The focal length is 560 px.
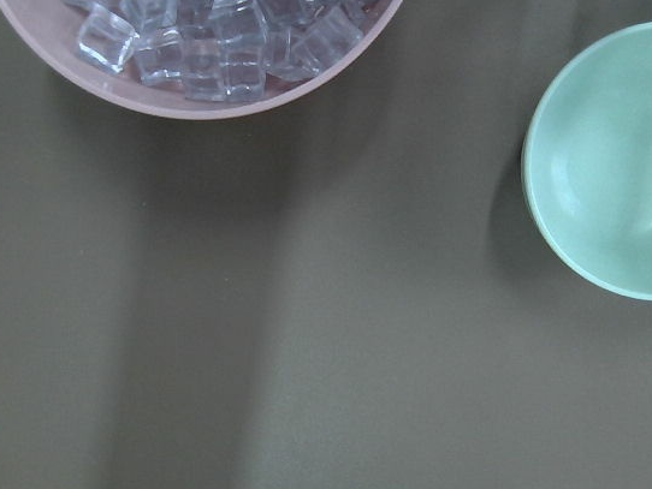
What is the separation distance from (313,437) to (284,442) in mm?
18

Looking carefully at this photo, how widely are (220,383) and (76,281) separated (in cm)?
10.8

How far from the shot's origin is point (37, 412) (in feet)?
1.15

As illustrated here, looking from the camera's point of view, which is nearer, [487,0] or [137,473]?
[487,0]

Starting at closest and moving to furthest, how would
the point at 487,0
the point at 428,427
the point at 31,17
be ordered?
the point at 31,17
the point at 487,0
the point at 428,427

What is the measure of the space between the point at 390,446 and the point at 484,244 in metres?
0.14

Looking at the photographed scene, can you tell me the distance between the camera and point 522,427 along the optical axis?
33.8 centimetres

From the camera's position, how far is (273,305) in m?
0.34

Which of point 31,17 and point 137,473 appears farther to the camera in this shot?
point 137,473

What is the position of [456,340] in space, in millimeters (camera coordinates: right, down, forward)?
(78, 58, 335)

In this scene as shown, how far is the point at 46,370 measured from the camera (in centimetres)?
34.8

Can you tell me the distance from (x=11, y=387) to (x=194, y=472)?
0.412 feet

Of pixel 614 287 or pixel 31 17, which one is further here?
pixel 614 287

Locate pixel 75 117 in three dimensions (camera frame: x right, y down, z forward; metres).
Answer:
(-0.151, -0.077, 0.333)

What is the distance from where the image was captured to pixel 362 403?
0.34 metres

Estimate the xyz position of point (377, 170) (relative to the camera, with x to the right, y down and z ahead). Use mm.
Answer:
(30, -44, 328)

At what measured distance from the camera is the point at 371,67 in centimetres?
32.3

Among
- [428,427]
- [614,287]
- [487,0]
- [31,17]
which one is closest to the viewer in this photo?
[31,17]

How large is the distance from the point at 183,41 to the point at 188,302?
0.15m

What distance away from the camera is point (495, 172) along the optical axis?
1.067 ft

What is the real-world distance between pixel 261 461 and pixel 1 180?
9.22 inches

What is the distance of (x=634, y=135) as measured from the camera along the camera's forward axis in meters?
0.31

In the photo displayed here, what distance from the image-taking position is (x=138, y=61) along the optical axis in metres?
0.28
